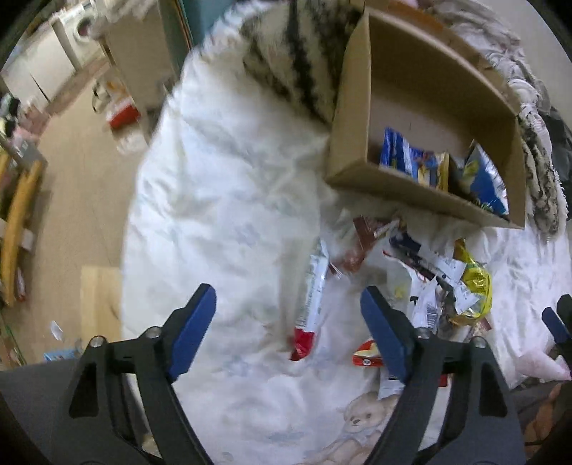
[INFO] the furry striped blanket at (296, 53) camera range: 202 mm
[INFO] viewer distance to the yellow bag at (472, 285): 171 mm
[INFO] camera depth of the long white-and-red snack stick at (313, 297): 163 mm
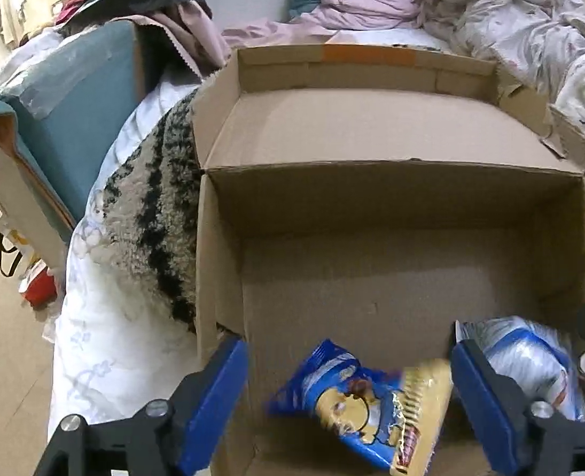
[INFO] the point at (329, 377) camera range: 201 mm
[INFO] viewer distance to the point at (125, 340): 280 mm
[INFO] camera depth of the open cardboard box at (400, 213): 245 mm
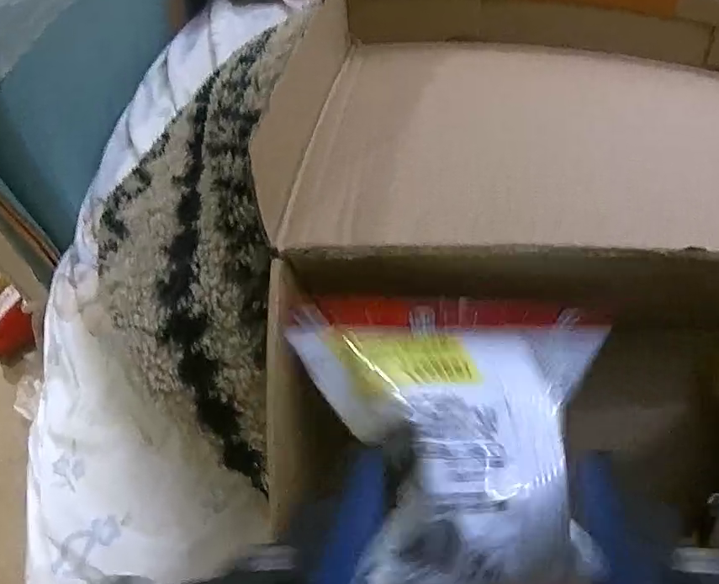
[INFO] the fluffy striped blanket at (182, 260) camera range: 238 mm
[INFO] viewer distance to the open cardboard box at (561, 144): 173 mm
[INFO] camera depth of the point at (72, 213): 401 mm
